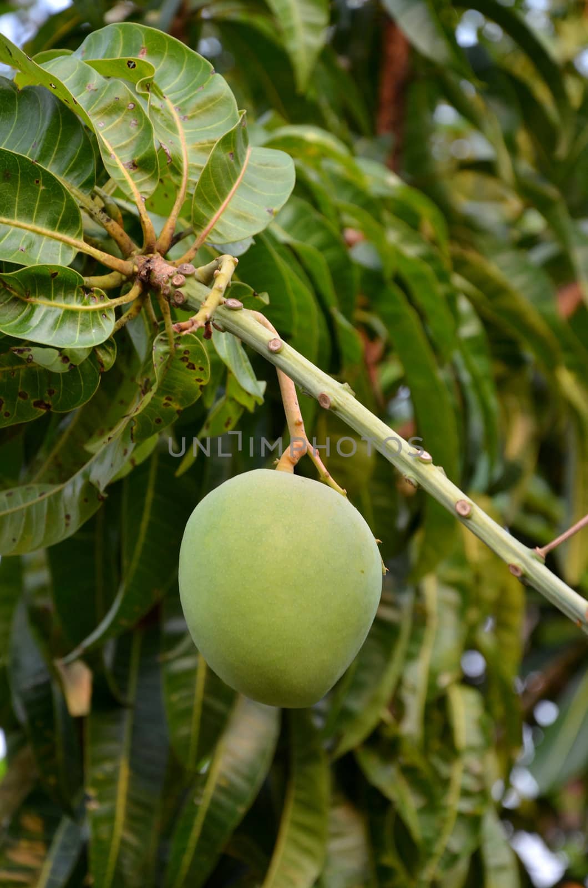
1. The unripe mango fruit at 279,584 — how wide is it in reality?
The unripe mango fruit at 279,584 measures 92 mm across.
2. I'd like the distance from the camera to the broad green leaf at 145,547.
The broad green leaf at 145,547 has a depth from the camera of 703 mm.
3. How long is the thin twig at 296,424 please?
In the real world, the longest dimension of the thin twig at 296,424 is about 81 mm.
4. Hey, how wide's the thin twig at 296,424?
To grasp the thin twig at 296,424, the gripper must open about 6 mm.
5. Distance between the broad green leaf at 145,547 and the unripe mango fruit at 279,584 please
distance from the broad green leaf at 145,547 to the unripe mango fruit at 279,584 is roughly 212 mm
